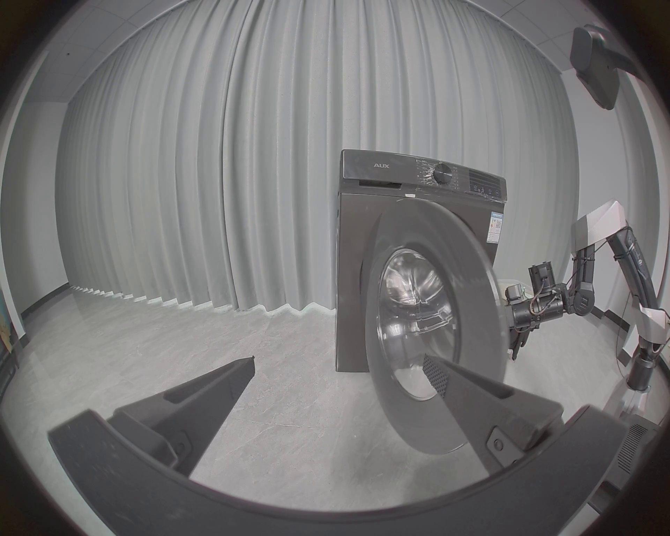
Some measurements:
Depth ordering question: the surface at (291, 329) in front of the surface at (257, 345) relative to the camera? True or false?
Answer:
False
Distance from camera: which is greater, the surface at (291, 127) or the surface at (253, 333)?
Answer:
The surface at (253, 333)
Which of the surface at (388, 167) or the surface at (350, 129) is the shorter distance from the camera?
Answer:
The surface at (388, 167)
Depth to the surface at (278, 120), please. Give it in cm.
Answer:
Around 80.1 centimeters
Based on this photo, what's the distance between the surface at (291, 329) and the surface at (388, 167)? Give it in cm.
Answer:
Around 93.5 centimeters
